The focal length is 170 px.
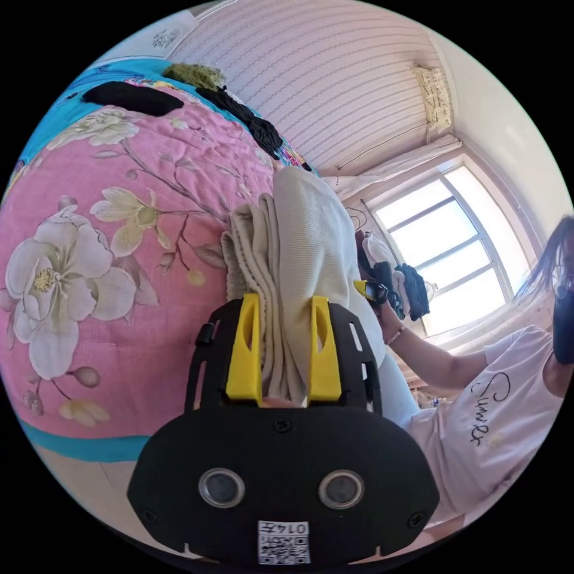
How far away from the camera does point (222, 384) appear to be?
0.200 ft

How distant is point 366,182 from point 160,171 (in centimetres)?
245.4

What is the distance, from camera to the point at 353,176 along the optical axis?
195.4 cm

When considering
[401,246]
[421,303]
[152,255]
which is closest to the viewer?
[152,255]

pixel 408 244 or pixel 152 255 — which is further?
pixel 408 244

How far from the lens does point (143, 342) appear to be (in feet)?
0.307

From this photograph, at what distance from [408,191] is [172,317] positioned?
2.779m

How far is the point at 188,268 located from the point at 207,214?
0.088 meters

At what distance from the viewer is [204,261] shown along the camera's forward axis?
16.5 centimetres

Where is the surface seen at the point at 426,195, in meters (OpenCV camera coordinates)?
(1.866, -1.321, 1.603)

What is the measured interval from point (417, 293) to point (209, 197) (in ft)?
3.600

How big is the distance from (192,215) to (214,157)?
201 millimetres

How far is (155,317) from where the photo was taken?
10.7 centimetres

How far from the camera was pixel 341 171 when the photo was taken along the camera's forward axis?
6.209 feet

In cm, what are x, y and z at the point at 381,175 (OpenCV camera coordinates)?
(117.7, -151.1, 166.7)

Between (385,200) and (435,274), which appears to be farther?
(385,200)

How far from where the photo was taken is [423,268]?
179.6 centimetres

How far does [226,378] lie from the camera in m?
0.064

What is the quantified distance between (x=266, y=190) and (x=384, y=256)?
76.4 cm

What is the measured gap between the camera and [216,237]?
7.46 inches

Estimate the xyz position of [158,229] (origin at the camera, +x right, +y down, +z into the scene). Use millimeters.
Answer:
(-128, -61, 126)

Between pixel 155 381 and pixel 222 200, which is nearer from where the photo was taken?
pixel 155 381

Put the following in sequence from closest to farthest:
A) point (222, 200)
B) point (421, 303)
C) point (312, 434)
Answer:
point (312, 434)
point (222, 200)
point (421, 303)
